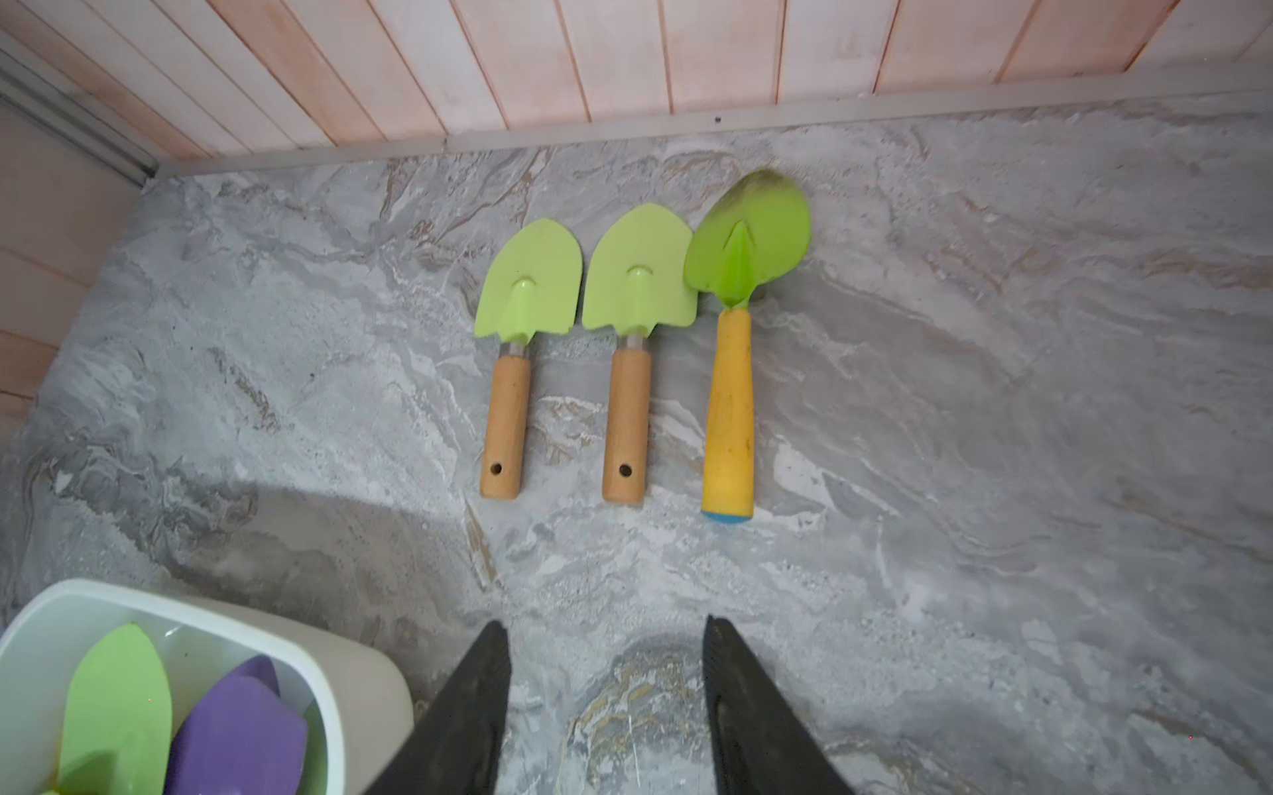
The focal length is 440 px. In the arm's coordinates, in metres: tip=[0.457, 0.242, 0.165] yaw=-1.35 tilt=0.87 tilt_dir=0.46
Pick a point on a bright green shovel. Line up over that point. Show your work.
Bright green shovel: at (528, 302)
Spot straight below the gripper: (690, 607)
Offset right in the picture ≈ -0.091 m
Offset up in the picture ≈ 0.167 m
Picture right, in the arm's axes = (cos(yaw), sin(yaw)) = (cos(-1.35), sin(-1.35)) = (0.219, -0.976)
Picture up, in the arm's axes = (-sin(yaw), cos(yaw)) = (0.976, 0.219)
Move = offset right × picture right + offset up × picture up = -0.091 × (0.219, -0.976) + 0.167 × (0.976, 0.219) = (0.143, 0.125) m
New position = tip + move = (0.457, 0.242) + (0.143, 0.125) = (0.600, 0.367) m
Length of the move = √(0.143² + 0.125²) = 0.190 m
Lined up to begin with (within 0.02 m)? 0.190 ≥ 0.02, so no
